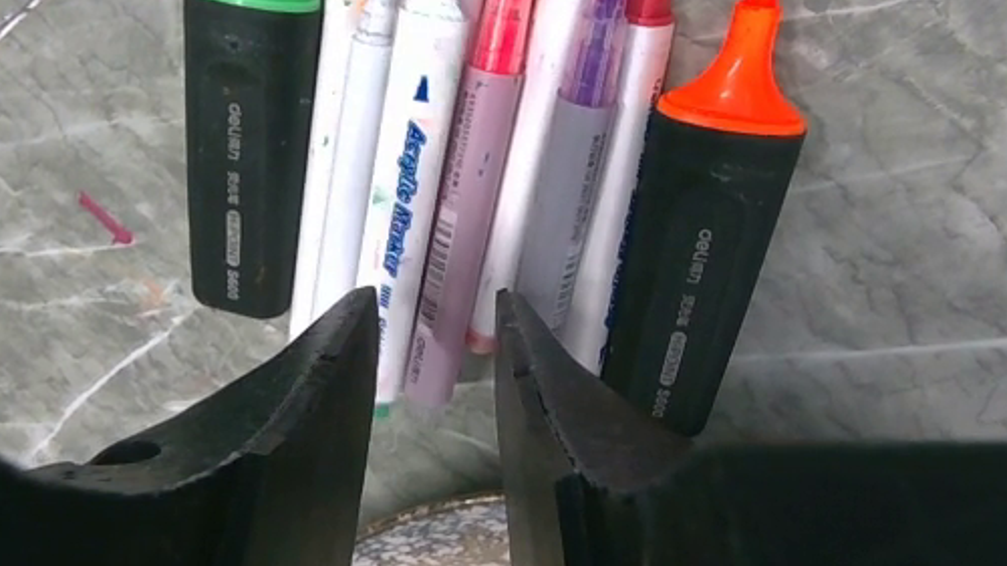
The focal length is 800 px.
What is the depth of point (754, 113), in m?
0.140
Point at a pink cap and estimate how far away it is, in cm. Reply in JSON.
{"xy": [649, 9], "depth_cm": 14.0}
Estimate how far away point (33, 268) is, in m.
0.204
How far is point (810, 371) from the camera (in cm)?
17.4
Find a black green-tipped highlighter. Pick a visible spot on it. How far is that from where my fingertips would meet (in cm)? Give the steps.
Where the fingertips would meet: pixel (431, 310), depth: about 14.9 cm
Black green-tipped highlighter: pixel (250, 9), depth: about 14.8 cm
Ahead = object depth - fingertip depth = 14.8 - 14.9 = -0.1 cm
Right of the fingertips: about -3.4 cm
Down from the fingertips: about -5.6 cm
Total distance = sqrt(ahead^2 + right^2 + down^2) = sqrt((-0.1)^2 + (-3.4)^2 + (-5.6)^2) = 6.6 cm
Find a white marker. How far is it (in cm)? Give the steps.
Pixel: (415, 105)
Edges: (379, 143), (443, 154)
Size in the image = sqrt((443 - 379)^2 + (154 - 143)^2) = 65 px
True size: about 1.2 cm
Depth = focal length * true size / size in the image = 800 * 1.2 / 65 = 14.8 cm
